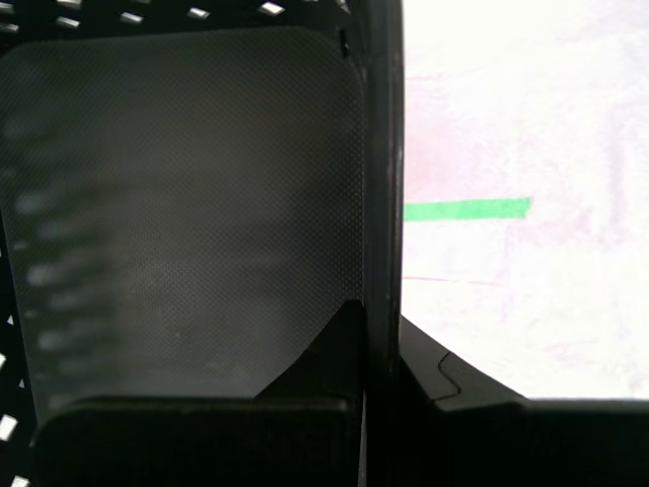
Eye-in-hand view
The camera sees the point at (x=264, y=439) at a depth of 35 mm.
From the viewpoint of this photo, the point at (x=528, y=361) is 344 mm away.
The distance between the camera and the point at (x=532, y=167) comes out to 370 mm.
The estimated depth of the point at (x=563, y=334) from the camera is 338 mm.
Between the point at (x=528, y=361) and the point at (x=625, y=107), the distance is 243 mm.
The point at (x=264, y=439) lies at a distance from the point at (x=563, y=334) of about 371 mm.
